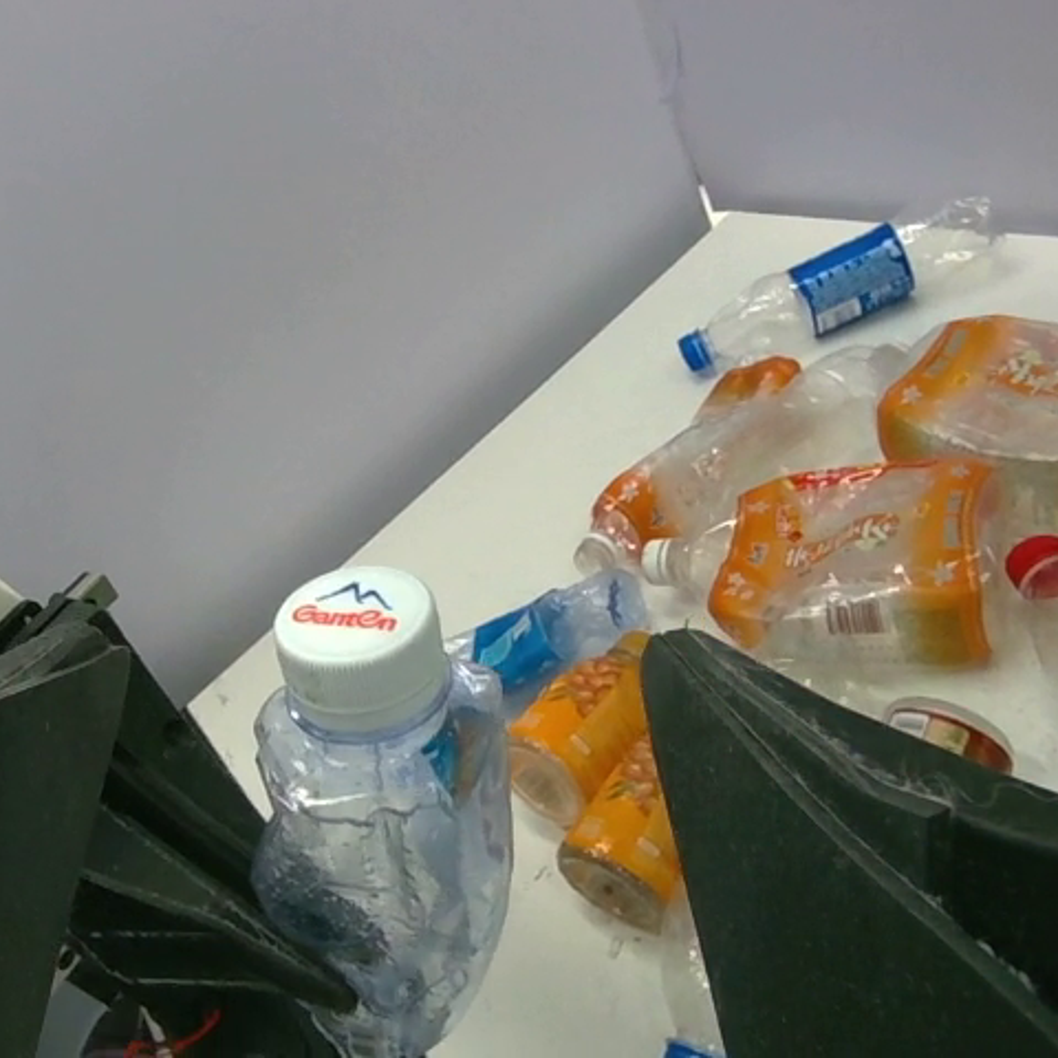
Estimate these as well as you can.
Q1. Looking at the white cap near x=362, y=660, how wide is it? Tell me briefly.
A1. roughly 30 mm

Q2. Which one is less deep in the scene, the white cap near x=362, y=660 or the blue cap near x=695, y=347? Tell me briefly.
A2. The white cap is nearer.

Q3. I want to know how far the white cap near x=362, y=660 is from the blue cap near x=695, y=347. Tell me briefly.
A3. Somewhere around 661 mm.

